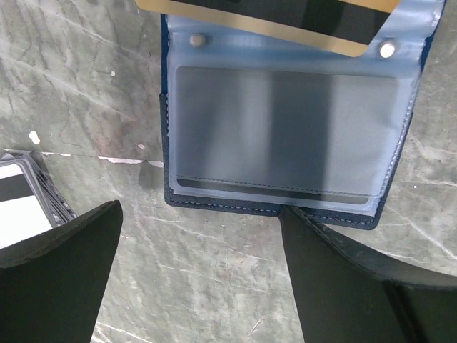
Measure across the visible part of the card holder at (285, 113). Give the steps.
Real span ≈ 10.3 cm
Opposite edges: (161, 114), (411, 114)
Span in pixels = 411 − 161 = 250 px
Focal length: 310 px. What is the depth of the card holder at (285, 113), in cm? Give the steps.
Distance = focal length × real span ÷ span in pixels = 310 × 10.3 ÷ 250 = 12.8 cm
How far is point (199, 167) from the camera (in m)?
0.140
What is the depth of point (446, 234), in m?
0.144
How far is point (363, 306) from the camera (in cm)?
6.8
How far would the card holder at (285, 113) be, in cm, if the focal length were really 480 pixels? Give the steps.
Distance = focal length × real span ÷ span in pixels = 480 × 10.3 ÷ 250 = 19.8 cm
